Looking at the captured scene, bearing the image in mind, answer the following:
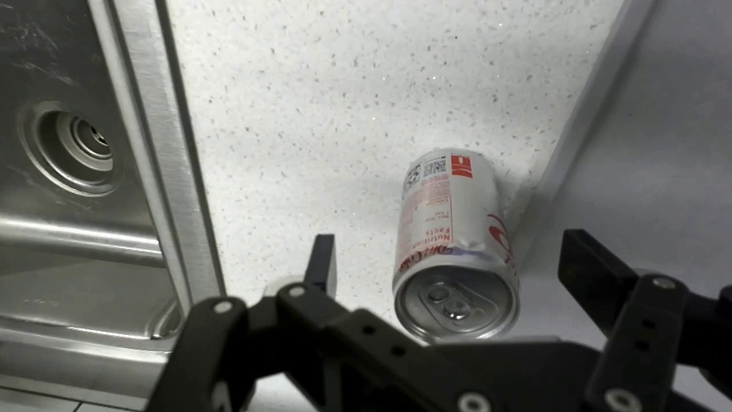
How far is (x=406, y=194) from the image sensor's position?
23.3cm

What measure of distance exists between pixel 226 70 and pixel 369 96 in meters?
0.09

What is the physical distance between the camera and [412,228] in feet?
0.65

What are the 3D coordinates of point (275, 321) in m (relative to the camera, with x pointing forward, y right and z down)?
(0.111, -0.025, 0.032)

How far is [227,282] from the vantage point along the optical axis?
347mm

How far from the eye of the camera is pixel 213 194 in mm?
298

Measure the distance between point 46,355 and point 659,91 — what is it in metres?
0.59

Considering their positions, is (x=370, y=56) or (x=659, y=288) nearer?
(x=659, y=288)

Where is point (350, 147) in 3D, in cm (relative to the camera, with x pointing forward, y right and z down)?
(26.3, -1.2, -3.4)

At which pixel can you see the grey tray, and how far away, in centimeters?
(657,143), 23.3 centimeters

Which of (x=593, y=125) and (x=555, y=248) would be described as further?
(x=555, y=248)

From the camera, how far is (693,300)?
0.11m

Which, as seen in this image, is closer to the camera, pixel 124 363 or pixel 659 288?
pixel 659 288

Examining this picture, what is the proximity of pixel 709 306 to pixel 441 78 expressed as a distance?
163 mm

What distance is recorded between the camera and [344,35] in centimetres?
22.6

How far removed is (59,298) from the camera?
1.485 ft

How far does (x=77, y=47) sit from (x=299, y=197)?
282mm

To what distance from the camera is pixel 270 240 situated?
1.032 ft
